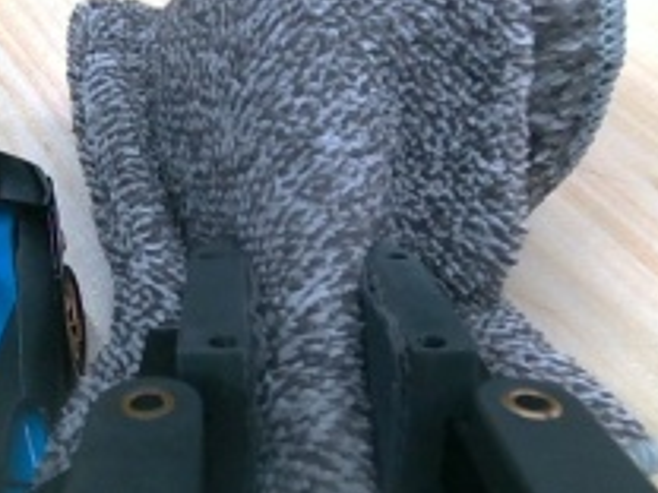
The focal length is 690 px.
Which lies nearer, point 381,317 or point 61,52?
point 381,317

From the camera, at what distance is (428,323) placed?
0.073 meters

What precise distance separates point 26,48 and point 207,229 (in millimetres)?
124

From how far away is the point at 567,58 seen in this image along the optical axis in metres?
0.093

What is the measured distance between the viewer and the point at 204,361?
66 mm

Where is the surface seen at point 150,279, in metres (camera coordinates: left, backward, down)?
(0.023, -0.087, 0.004)

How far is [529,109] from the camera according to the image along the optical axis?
0.312ft

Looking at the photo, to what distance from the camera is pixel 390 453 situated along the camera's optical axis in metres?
0.072

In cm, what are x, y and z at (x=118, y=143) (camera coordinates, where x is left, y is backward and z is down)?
(3.0, -9.5, -1.5)

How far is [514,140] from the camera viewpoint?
0.090m

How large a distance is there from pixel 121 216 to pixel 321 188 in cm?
2.9

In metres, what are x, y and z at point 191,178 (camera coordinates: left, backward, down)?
(0.018, -0.090, -0.009)

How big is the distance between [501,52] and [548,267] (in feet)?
0.275

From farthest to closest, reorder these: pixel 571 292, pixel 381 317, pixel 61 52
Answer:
pixel 61 52
pixel 571 292
pixel 381 317

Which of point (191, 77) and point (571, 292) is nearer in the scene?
point (191, 77)

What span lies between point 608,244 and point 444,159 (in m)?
0.090

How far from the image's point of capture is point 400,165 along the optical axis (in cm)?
8.9

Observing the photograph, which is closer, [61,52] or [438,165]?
[438,165]

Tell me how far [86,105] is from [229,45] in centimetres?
2.6

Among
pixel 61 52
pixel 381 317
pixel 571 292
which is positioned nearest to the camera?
pixel 381 317

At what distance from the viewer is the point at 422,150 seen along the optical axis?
9.0cm

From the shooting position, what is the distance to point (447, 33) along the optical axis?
0.088m

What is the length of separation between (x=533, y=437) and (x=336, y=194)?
34 millimetres
